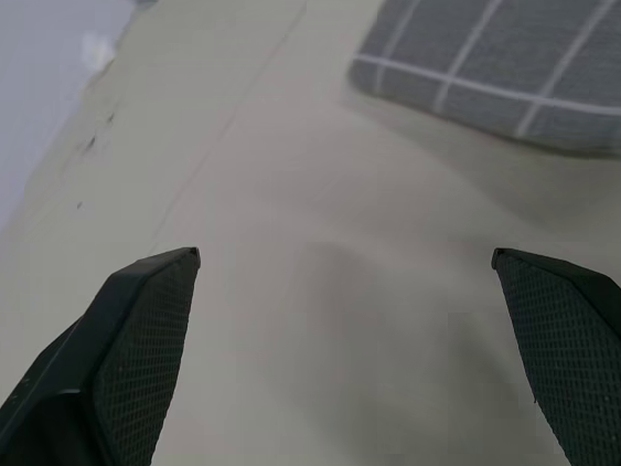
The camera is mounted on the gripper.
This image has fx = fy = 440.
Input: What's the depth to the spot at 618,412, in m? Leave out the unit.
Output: 0.062
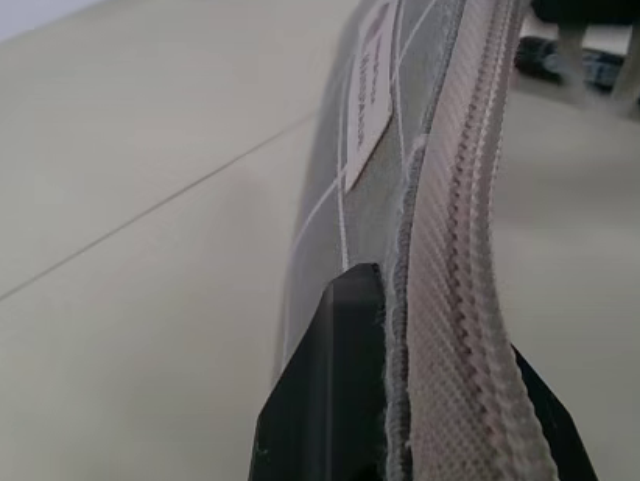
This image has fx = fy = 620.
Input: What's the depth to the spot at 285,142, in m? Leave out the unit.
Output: 0.308
